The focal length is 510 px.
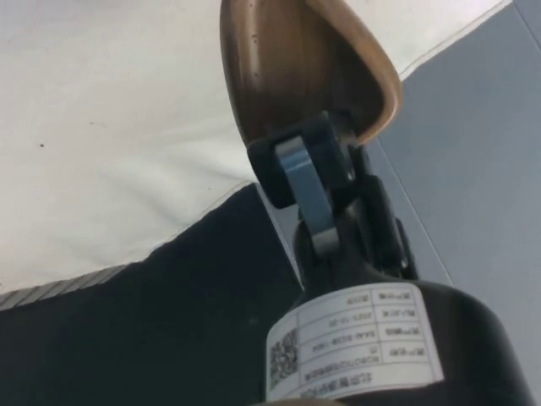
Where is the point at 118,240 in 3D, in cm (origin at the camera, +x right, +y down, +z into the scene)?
(-22.9, 4.2, 77.0)

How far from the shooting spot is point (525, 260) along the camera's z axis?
3.882ft

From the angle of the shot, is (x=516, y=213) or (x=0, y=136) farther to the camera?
(x=516, y=213)

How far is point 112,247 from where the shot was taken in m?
0.793

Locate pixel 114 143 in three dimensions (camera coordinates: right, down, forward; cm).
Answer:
(-13.7, -6.0, 45.0)

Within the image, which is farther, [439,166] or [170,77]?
[439,166]

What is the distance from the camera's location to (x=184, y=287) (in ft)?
4.069

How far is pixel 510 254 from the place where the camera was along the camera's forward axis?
119.8 centimetres

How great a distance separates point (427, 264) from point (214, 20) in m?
1.093

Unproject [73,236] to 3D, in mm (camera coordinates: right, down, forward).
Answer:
(-250, 30, 653)

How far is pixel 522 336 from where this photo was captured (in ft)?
3.984

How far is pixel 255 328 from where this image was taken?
1.335 metres

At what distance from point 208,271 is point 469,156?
68.7 centimetres

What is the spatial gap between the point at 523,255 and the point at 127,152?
1009mm

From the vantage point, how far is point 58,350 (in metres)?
1.030

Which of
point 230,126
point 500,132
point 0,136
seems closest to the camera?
point 0,136

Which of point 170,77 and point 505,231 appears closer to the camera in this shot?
point 170,77

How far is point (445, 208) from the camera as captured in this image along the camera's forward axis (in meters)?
1.264

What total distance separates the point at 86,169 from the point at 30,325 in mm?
654

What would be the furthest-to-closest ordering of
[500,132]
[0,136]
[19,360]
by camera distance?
1. [500,132]
2. [19,360]
3. [0,136]

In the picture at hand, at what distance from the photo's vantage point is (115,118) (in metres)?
0.410

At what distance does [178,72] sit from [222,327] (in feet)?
3.202

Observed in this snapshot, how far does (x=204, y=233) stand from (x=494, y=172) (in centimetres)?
70.8
